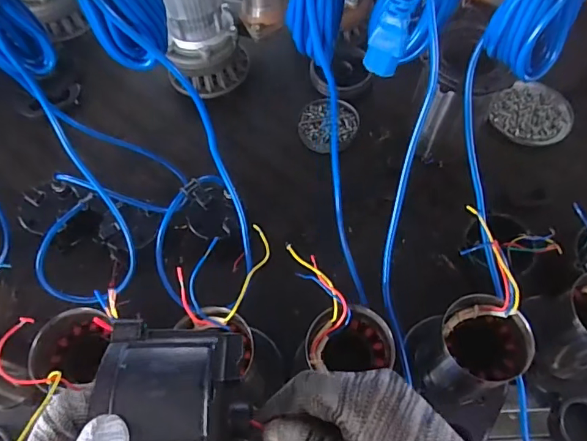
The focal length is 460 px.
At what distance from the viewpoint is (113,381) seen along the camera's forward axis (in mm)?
247

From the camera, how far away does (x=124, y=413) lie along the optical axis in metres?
0.23

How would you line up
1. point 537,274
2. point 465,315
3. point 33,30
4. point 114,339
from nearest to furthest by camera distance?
point 114,339 < point 33,30 < point 465,315 < point 537,274

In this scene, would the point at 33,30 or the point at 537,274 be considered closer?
the point at 33,30

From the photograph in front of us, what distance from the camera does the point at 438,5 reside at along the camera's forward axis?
410 millimetres

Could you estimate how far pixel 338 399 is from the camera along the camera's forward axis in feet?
0.90

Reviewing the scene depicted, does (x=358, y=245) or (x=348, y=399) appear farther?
(x=358, y=245)

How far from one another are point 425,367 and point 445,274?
0.16m

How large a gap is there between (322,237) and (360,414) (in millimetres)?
468

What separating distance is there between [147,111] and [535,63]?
68.7 centimetres

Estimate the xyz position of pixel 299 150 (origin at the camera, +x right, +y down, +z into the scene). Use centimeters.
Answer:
(1.1, -12.3, 81.2)

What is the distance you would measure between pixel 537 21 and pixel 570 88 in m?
0.59

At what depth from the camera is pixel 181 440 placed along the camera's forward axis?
9.28 inches

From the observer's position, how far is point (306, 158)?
2.641ft

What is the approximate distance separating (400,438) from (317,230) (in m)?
0.49

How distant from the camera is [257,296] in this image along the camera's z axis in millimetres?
685

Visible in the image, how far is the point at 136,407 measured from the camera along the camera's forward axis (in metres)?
0.24

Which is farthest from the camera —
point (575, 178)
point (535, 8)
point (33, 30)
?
point (575, 178)

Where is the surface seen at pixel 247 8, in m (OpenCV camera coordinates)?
(-0.081, -0.374, 0.815)

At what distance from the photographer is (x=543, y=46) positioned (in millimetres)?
433

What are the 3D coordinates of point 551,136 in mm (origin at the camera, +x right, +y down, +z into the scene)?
(457, -149, 815)

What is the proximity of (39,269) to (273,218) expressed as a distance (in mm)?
351
